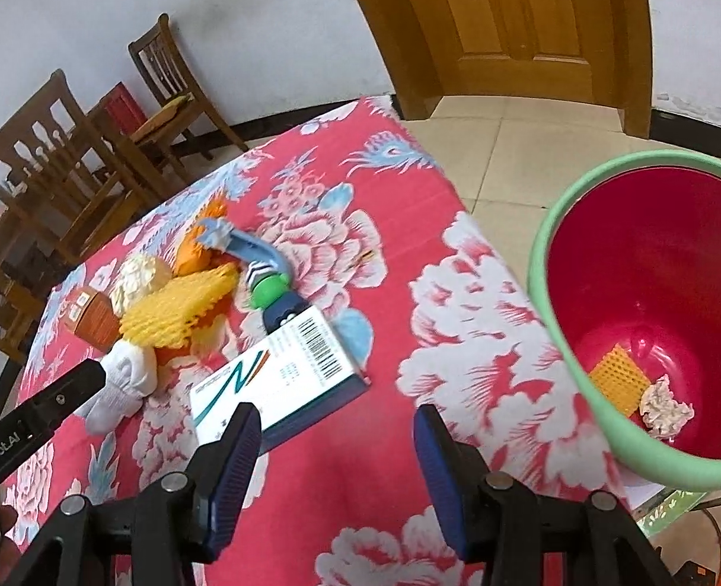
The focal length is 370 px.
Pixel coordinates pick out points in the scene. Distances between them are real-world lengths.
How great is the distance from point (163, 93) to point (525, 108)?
5.948 ft

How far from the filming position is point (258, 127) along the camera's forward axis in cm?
178.5

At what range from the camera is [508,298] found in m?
0.174

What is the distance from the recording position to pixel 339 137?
1.118ft

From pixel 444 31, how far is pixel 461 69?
0.605 ft

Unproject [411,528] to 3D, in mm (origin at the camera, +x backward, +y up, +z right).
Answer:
(-126, -96, 23)

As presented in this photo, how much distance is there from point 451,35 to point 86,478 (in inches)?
64.29

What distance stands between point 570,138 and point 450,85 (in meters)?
0.594

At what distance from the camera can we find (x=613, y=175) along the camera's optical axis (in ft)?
0.754

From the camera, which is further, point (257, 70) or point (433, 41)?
point (257, 70)

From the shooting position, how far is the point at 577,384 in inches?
5.50

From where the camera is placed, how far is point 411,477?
0.458ft

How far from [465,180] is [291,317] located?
39.97 inches

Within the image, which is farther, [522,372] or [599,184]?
[599,184]

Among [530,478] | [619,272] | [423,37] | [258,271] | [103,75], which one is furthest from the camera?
[103,75]

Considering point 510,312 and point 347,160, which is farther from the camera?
point 347,160

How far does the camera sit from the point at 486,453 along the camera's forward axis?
13.5 centimetres

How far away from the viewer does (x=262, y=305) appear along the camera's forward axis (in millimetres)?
212

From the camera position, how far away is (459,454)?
0.088 m

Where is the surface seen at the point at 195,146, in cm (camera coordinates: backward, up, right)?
(-194.2, 91.7, -99.0)

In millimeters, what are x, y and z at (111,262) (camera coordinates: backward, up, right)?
(-389, 45, -318)

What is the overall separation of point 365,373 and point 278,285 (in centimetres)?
7.6

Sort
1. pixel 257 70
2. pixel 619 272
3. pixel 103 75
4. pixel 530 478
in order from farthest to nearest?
pixel 103 75, pixel 257 70, pixel 619 272, pixel 530 478
